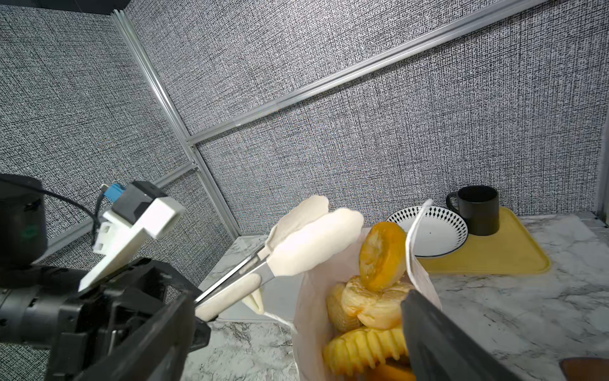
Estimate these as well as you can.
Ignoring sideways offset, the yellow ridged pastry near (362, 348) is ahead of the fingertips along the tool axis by 9 cm.
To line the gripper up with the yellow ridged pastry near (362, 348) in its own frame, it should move 8 cm to the right and 19 cm down.
